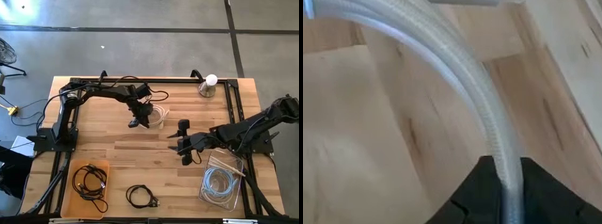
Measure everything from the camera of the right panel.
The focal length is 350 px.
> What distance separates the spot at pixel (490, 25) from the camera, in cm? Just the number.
16.9
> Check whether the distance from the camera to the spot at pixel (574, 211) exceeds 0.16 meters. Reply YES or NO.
NO
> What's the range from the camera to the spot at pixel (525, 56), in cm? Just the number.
16.8
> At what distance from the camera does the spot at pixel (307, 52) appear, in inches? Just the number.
5.3
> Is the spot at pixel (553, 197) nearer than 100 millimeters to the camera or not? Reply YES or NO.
YES
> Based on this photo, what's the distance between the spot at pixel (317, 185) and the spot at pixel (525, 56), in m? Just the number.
0.108
